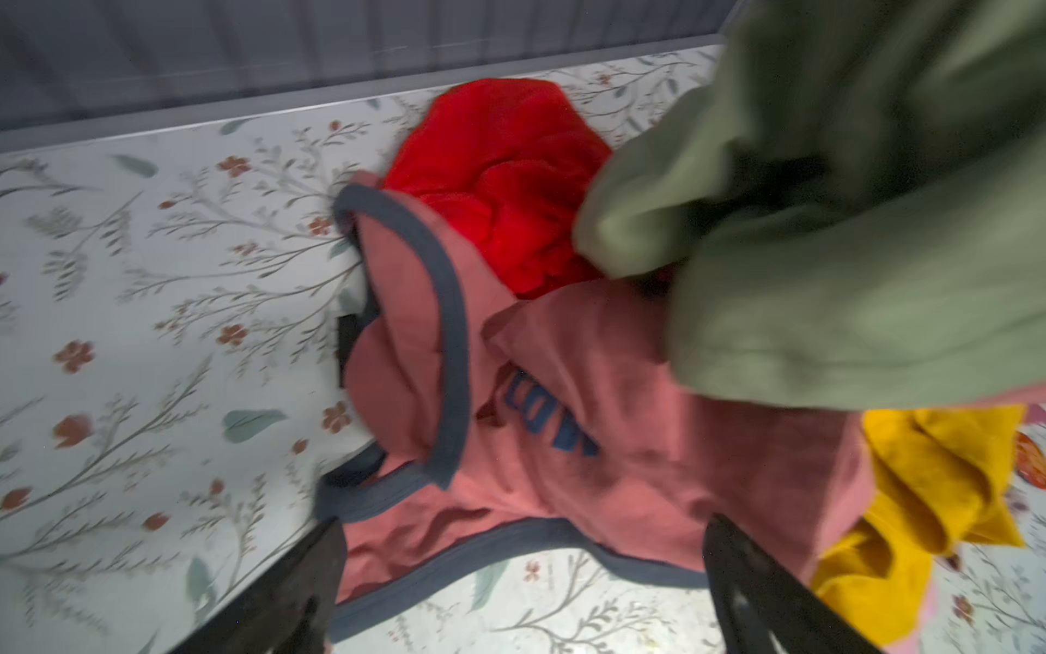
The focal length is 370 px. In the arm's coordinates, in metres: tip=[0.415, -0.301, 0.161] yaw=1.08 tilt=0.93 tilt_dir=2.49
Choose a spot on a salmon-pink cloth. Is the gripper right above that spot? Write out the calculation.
Salmon-pink cloth: pixel (626, 507)
Spot straight below the gripper: (469, 527)
Offset right in the image: about 0.065 m
Offset up in the image: about 0.008 m
Image right, in the arm's axes = (cos(yaw), sin(yaw)) = (cos(1.08), sin(1.08)) = (0.471, 0.882)
Image up, in the arm's axes = (-sin(yaw), cos(yaw)) = (-0.882, 0.471)
Move = offset right * image right + offset up * image up = 0.065 * (0.471, 0.882) + 0.008 * (-0.882, 0.471) = (0.024, 0.061) m
Target = tip + move = (0.415, -0.301) + (0.024, 0.061) = (0.439, -0.240) m
Length of the move = sqrt(0.024^2 + 0.061^2) = 0.066 m
Lined up (within 0.02 m)? 0.066 >= 0.02, so no
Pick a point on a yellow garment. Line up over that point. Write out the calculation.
Yellow garment: pixel (942, 455)
Spot straight below the gripper: (469, 527)
Offset right in the image: about 0.244 m
Offset up in the image: about 0.032 m
Image right, in the arm's axes = (cos(yaw), sin(yaw)) = (cos(1.08), sin(1.08)) = (0.471, 0.882)
Image up, in the arm's axes = (-sin(yaw), cos(yaw)) = (-0.882, 0.471)
Move = offset right * image right + offset up * image up = 0.244 * (0.471, 0.882) + 0.032 * (-0.882, 0.471) = (0.087, 0.230) m
Target = tip + move = (0.415, -0.301) + (0.087, 0.230) = (0.502, -0.071) m
Length of the move = sqrt(0.087^2 + 0.230^2) = 0.246 m
Lined up before moving (within 0.02 m)? 0.246 >= 0.02, so no
